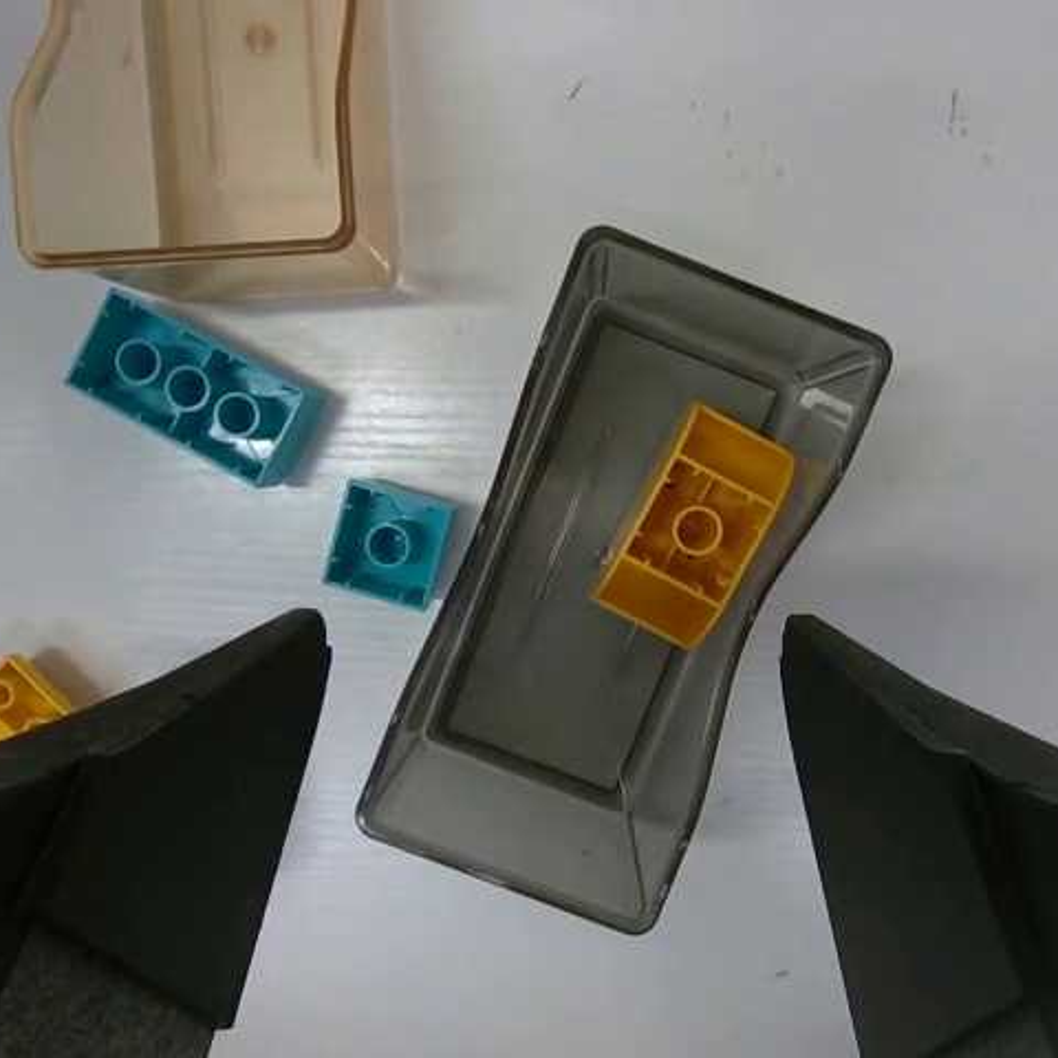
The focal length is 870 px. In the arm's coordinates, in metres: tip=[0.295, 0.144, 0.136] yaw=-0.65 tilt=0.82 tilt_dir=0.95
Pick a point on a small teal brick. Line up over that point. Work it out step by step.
Small teal brick: pixel (146, 364)
Spot straight below the gripper: (577, 564)
Gap right in the picture ≈ -0.126 m
Gap up in the picture ≈ 0.060 m
Picture right, in the arm's axes = (cos(yaw), sin(yaw)) = (cos(-0.65), sin(-0.65)) = (0.796, -0.605)
Picture up, in the arm's axes = (-sin(yaw), cos(yaw)) = (0.605, 0.796)
Move = gap right · picture right + gap up · picture up = -0.126 · (0.796, -0.605) + 0.060 · (0.605, 0.796) = (-0.064, 0.124) m
New position = tip + move = (0.295, 0.144) + (-0.064, 0.124) = (0.231, 0.268) m
Distance to move = √((-0.064)² + 0.124²) = 0.140 m
Lined up to begin with (within 0.02 m)? 0.140 ≥ 0.02, so no
